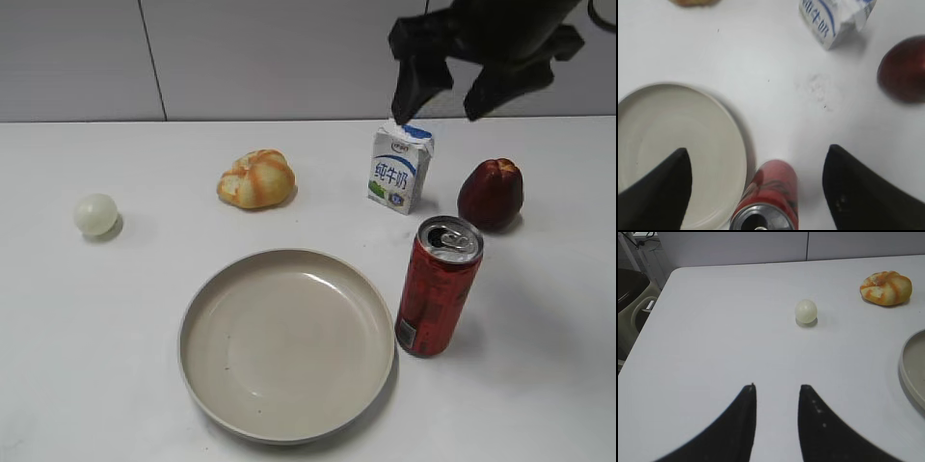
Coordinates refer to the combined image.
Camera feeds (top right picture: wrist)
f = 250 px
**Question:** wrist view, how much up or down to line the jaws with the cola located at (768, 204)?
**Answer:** Approximately 2.6 in down.

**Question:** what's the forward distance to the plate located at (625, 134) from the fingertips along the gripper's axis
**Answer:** Approximately 8.4 in.

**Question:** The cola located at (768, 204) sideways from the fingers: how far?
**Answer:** Best guess: 0.3 in to the right.

